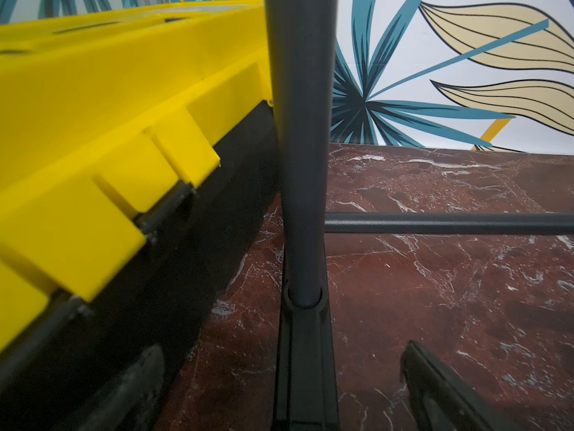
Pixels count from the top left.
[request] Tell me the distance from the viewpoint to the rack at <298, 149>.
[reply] Along the camera's viewing axis, the rack at <298, 149> is 9.1 centimetres out.
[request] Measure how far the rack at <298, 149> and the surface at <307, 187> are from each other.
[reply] As the crow flies, the rack at <298, 149> to the surface at <307, 187> is 1.7 centimetres.
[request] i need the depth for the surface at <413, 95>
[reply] Looking through the camera, the surface at <413, 95> is about 37.9 centimetres away.
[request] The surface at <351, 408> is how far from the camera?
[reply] The estimated depth of the surface at <351, 408> from the camera is 15.6 centimetres.
